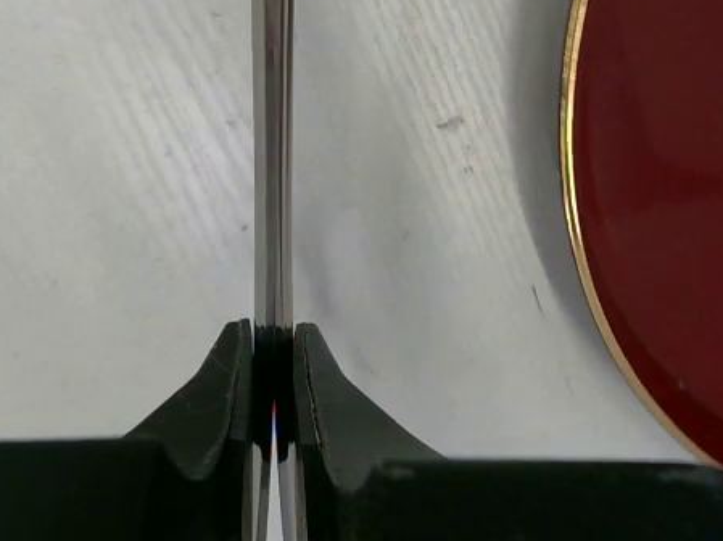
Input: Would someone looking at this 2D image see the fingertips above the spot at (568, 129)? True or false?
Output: False
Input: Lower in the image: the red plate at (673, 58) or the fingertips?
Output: The fingertips
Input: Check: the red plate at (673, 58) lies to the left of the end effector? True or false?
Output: False
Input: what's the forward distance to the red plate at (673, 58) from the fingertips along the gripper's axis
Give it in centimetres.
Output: 6.0 centimetres
